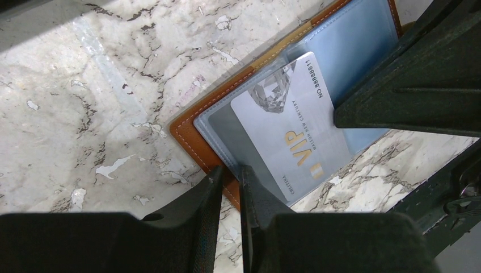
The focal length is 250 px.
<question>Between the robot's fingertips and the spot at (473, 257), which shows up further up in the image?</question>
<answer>the robot's fingertips</answer>
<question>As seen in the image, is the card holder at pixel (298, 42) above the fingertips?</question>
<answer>yes</answer>
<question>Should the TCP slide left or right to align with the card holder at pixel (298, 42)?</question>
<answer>right</answer>
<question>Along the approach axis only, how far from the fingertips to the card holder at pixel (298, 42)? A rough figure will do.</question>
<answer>about 5 cm</answer>
